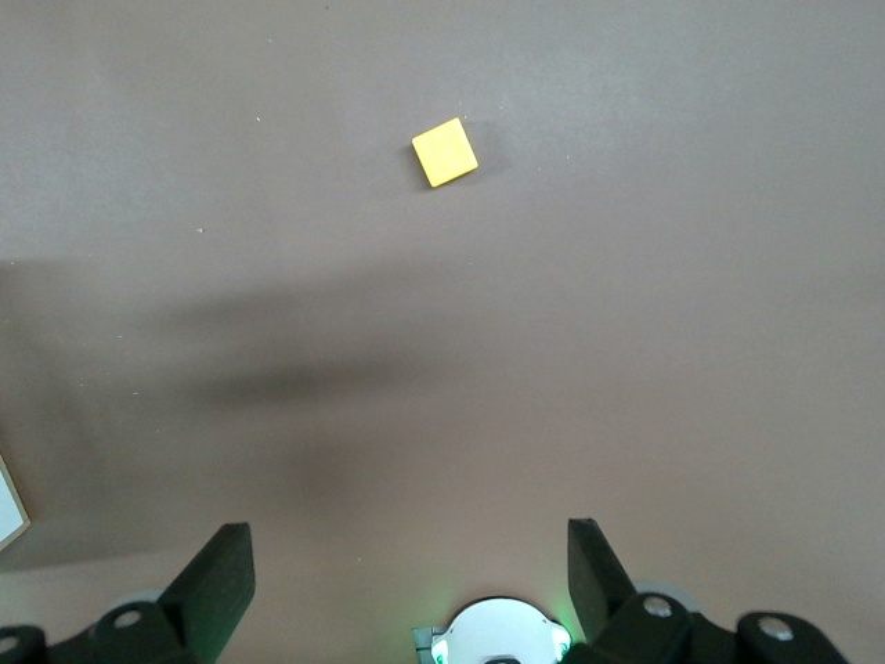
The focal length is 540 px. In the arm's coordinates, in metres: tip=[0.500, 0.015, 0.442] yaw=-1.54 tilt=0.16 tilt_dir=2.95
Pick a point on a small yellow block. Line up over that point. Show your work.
Small yellow block: at (445, 152)
Where the gripper would land: (445, 279)
Gap right in the picture ≈ 0.002 m
Gap up in the picture ≈ 0.132 m
Picture right, in the arm's axes = (cos(yaw), sin(yaw)) = (cos(-1.54), sin(-1.54)) = (0.031, -1.000)
Picture up, in the arm's axes = (-sin(yaw), cos(yaw)) = (1.000, 0.031)
Move = gap right · picture right + gap up · picture up = 0.002 · (0.031, -1.000) + 0.132 · (1.000, 0.031) = (0.132, 0.002) m
New position = tip + move = (0.500, 0.015) + (0.132, 0.002) = (0.632, 0.017) m
Distance to move = √(0.132² + 0.002²) = 0.132 m
Already lined up (within 0.02 m)? 0.132 ≥ 0.02, so no
